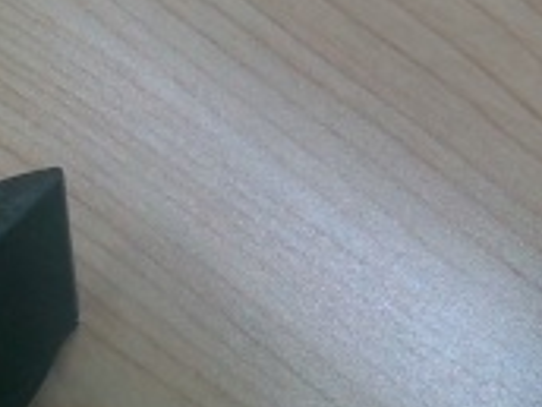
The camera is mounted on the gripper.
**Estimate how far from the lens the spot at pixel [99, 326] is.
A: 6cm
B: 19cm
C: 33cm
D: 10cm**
D

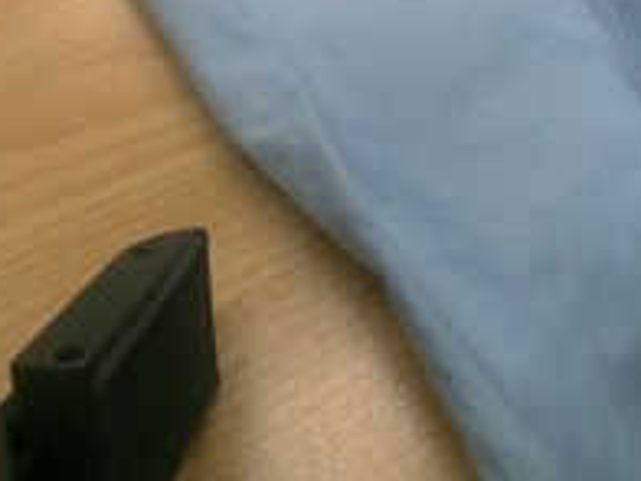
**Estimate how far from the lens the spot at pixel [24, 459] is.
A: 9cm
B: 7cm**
B

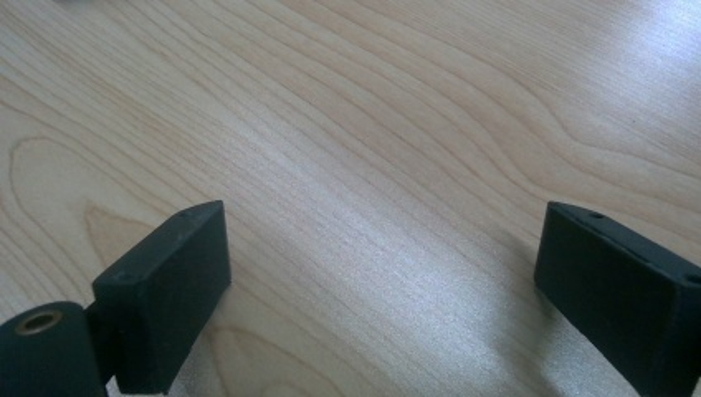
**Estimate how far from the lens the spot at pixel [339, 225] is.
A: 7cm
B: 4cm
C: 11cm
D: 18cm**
C

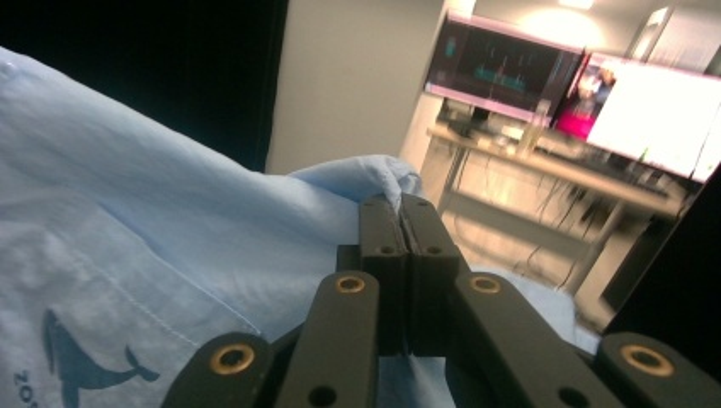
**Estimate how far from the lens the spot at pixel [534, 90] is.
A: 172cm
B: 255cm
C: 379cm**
A

